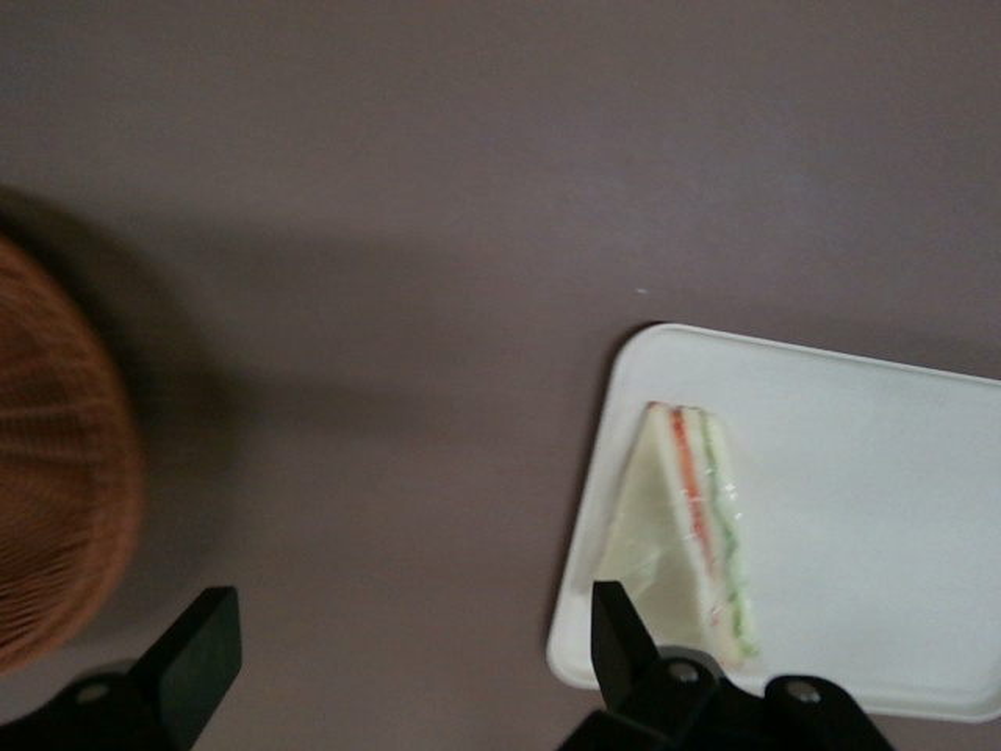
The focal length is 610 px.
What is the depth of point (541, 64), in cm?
33.2
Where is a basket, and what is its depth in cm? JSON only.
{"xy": [47, 468], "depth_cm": 35.4}
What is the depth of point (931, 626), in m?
0.451
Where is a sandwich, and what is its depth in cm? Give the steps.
Position in the image: (688, 534)
Edges: (602, 551), (737, 531)
Size in the image = √((737 - 602)² + (551 - 531)²) = 136 px
Real size ≈ 9.4 cm
Depth = focal length × real size / size in the image = 610 × 9.4 / 136 = 42.2 cm
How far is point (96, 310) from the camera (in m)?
0.346
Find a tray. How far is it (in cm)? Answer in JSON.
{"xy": [875, 456], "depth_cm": 40.9}
